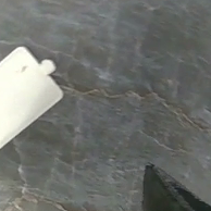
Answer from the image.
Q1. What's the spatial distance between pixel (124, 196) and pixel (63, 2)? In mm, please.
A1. 76 mm.

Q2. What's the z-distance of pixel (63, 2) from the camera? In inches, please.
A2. 6.4 in.

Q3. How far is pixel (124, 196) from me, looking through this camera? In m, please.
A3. 0.181 m.

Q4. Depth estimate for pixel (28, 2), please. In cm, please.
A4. 16.2 cm.

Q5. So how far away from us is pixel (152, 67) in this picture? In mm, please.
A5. 172 mm.

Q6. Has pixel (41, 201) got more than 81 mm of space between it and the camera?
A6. Yes.

